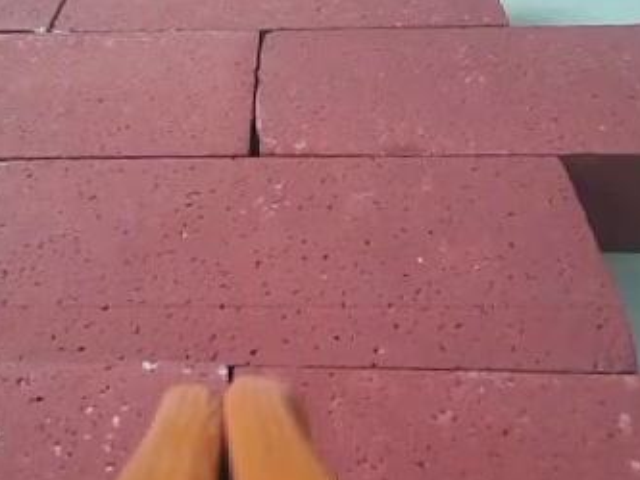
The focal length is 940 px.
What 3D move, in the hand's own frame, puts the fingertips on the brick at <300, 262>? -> Right: 27 millimeters, down: 65 millimeters, forward: 203 millimeters.
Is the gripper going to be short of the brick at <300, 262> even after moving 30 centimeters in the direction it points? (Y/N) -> N.
